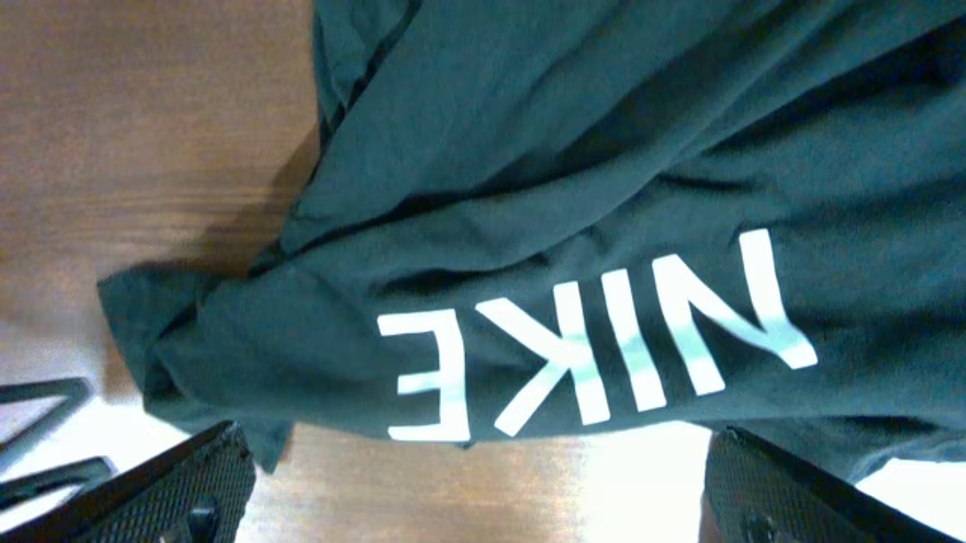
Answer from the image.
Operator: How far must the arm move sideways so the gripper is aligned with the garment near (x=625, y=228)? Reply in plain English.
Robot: The left/right gap between the gripper fingers and the garment near (x=625, y=228) measures 3.2 in right.
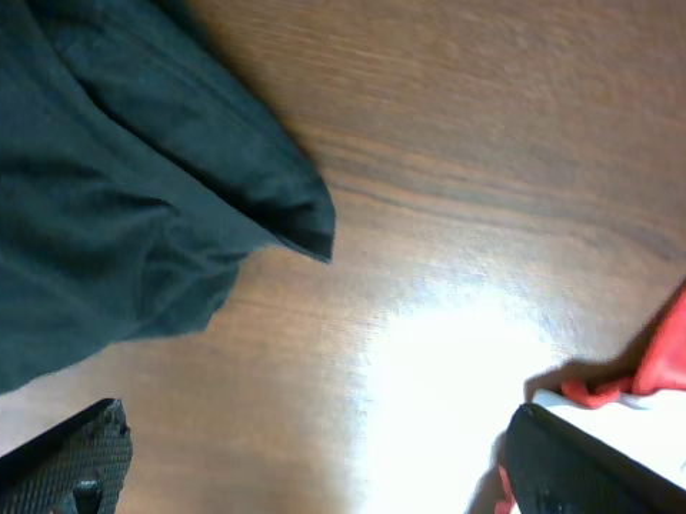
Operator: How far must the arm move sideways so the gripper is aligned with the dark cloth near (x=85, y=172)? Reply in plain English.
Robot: The left/right gap between the gripper fingers and the dark cloth near (x=85, y=172) measures 4.8 in left.
